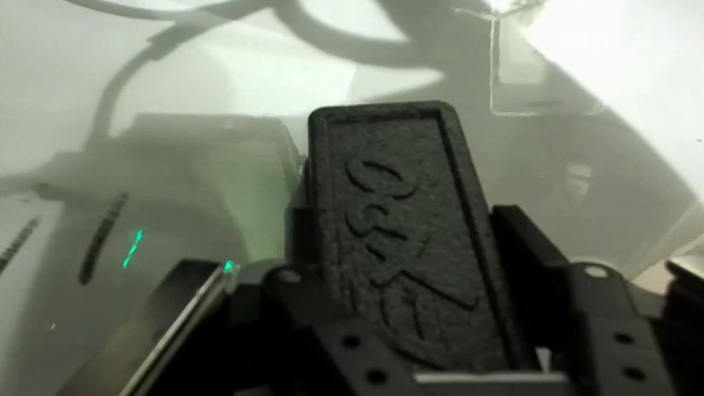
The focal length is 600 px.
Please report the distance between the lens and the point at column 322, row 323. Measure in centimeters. 10cm
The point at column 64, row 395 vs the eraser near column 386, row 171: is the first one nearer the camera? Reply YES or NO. YES
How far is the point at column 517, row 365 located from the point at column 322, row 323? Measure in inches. 2in
